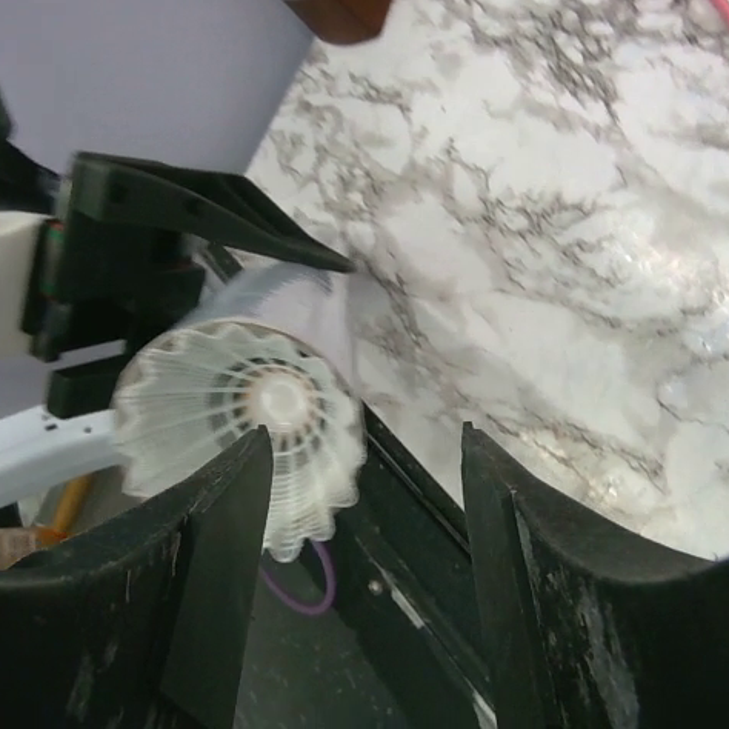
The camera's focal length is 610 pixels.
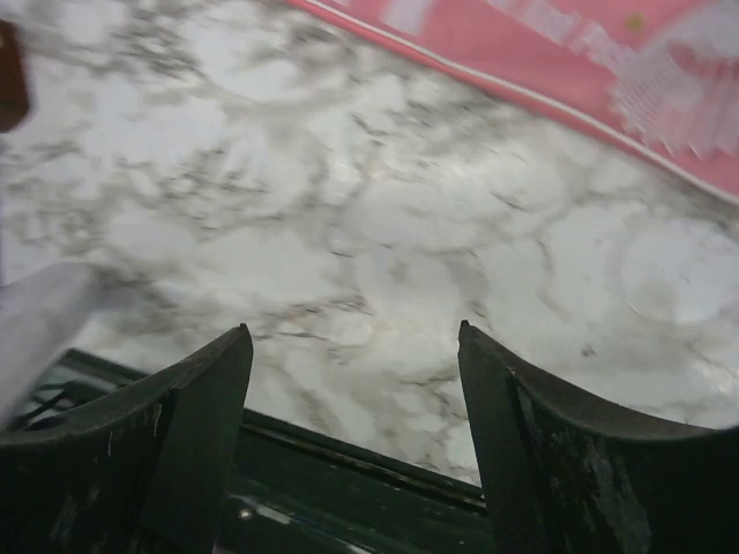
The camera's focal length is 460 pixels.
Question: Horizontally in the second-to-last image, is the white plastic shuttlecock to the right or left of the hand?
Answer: left

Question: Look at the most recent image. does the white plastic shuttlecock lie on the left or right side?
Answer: right

